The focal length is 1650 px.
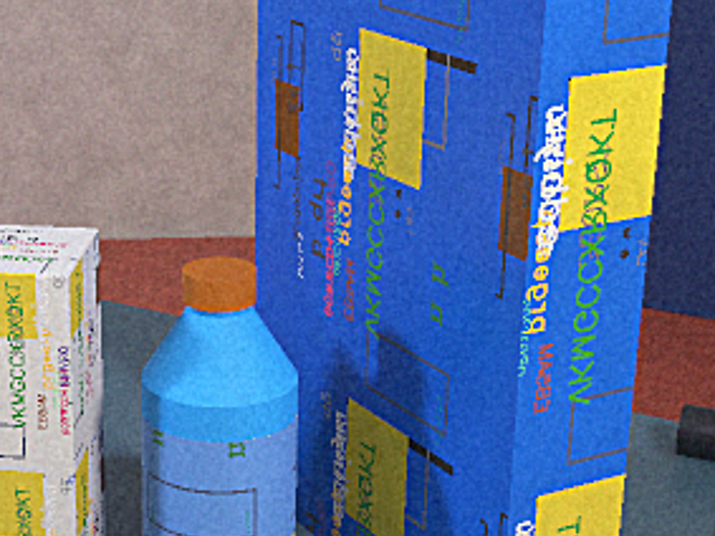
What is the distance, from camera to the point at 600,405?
2.117 ft

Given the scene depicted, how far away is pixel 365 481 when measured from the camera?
0.72 meters

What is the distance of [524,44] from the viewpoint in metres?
0.59

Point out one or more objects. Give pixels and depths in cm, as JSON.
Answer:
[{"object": "bottle", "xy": [218, 463], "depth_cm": 65.5}]

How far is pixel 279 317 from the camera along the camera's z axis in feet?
2.51

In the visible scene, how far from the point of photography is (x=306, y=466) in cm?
76.5

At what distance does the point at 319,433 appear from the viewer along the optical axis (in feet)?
2.46

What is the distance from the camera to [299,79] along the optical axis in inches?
28.21
